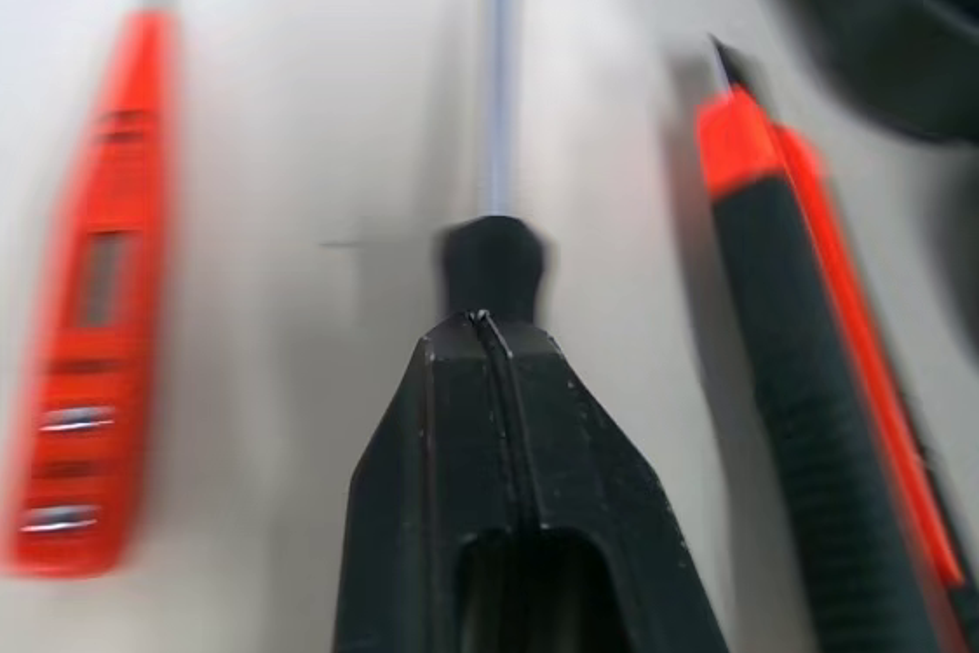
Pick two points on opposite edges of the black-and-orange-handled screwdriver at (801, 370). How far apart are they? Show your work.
Physical span ~ 1.8 cm
Edge pixels: (755, 383), (883, 350)
Span in pixels = sqrt((883 - 755)**2 + (383 - 350)**2) = 132 px
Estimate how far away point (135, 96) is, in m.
0.116
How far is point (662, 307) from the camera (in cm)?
11.5
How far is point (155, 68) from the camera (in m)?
0.121
